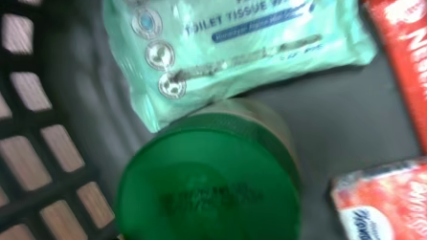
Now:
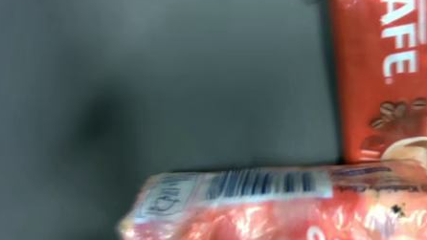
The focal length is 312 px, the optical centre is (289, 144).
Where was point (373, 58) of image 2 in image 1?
[426, 108]
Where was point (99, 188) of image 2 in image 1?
[312, 187]
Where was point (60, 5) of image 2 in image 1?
[297, 115]
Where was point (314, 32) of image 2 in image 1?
[397, 102]
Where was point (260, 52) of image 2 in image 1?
[375, 115]
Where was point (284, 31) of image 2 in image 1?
[384, 104]
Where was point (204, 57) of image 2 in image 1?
[352, 123]
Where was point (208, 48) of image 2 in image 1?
[353, 119]
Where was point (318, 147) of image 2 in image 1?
[409, 152]
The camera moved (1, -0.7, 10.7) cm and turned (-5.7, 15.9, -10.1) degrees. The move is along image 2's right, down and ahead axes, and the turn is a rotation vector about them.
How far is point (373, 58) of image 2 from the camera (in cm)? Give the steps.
Same point in image 1: (426, 108)
Lens distortion: small
Without the rotation = (426, 108) rotated by (5.7, -15.9, 10.1) degrees = (340, 96)
Disparity in y = 96 - 58 = 38 px
Pixels from centre = 96 - 144 = -48 px
Depth = (focal length × move down - pixels from centre × move ahead) / disparity = (312 × (-0.7) - (-48) × 10.7) / 38 = (-218.4 - (-513.6)) / 38 = 295.2 / 38 = 7.8 cm
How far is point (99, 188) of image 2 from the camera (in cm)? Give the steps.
Same point in image 1: (312, 187)
Lens distortion: small
Without the rotation = (312, 187) rotated by (5.7, -15.9, 10.1) degrees = (220, 152)
Disparity in x = 220 - 99 = 121 px
Pixels from centre = 220 - 289 = -69 px
Depth = (focal length × move right - pixels from centre × move ahead) / disparity = (312 × 1 - (-69) × 10.7) / 121 = (312 - (-738.3)) / 121 = 1050.3 / 121 = 8.7 cm
